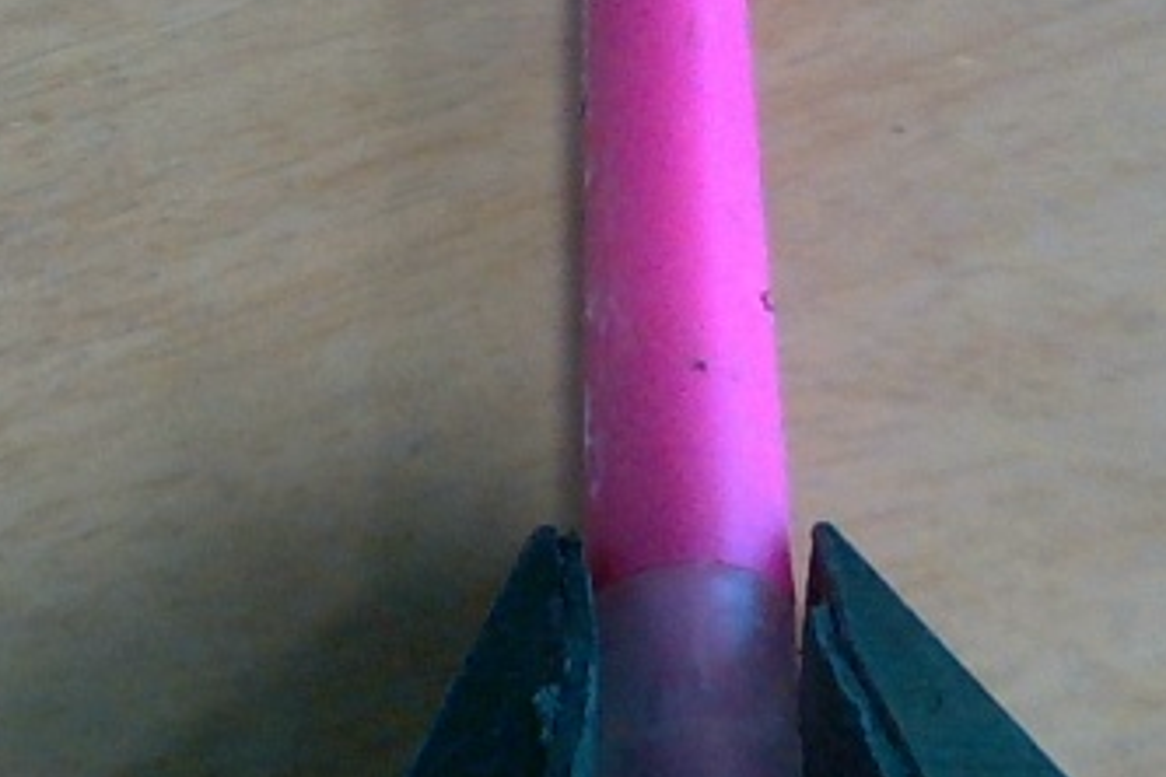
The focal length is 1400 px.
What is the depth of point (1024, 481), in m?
0.117
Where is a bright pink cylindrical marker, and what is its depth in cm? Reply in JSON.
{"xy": [681, 334], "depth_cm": 10.8}
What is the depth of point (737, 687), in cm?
9.4
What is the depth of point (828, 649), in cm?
8.6
